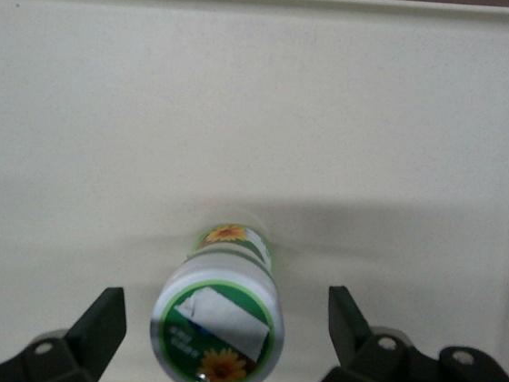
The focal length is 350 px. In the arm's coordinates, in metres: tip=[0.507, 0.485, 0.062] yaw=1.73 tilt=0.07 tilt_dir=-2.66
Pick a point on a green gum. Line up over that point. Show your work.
Green gum: at (221, 320)
Going straight down, the gripper lands at: (228, 290)
Gap right in the picture ~ 0.000 m
Gap up in the picture ~ -0.002 m
Picture right, in the arm's axes = (cos(yaw), sin(yaw)) = (cos(1.73), sin(1.73)) = (-0.159, 0.987)
Picture up, in the arm's axes = (-sin(yaw), cos(yaw)) = (-0.987, -0.159)
Move = gap right * picture right + gap up * picture up = 0.000 * (-0.159, 0.987) + (-0.002) * (-0.987, -0.159) = (0.002, 0.000) m
Target = tip + move = (0.507, 0.485) + (0.002, 0.000) = (0.509, 0.485) m
Length of the move = sqrt(0.002**2 + 0.000**2) = 0.002 m
Lined up before moving (within 0.02 m)? 0.002 < 0.02, so yes
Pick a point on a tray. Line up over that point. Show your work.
Tray: at (392, 115)
Going straight down, the gripper lands at: (228, 290)
Gap right in the picture ~ 0.096 m
Gap up in the picture ~ 0.081 m
Picture right, in the arm's axes = (cos(yaw), sin(yaw)) = (cos(1.73), sin(1.73)) = (-0.159, 0.987)
Picture up, in the arm's axes = (-sin(yaw), cos(yaw)) = (-0.987, -0.159)
Move = gap right * picture right + gap up * picture up = 0.096 * (-0.159, 0.987) + 0.081 * (-0.987, -0.159) = (-0.095, 0.082) m
Target = tip + move = (0.507, 0.485) + (-0.095, 0.082) = (0.412, 0.567) m
Length of the move = sqrt((-0.095)**2 + 0.082**2) = 0.125 m
Lined up before moving (within 0.02 m)? 0.125 >= 0.02, so no
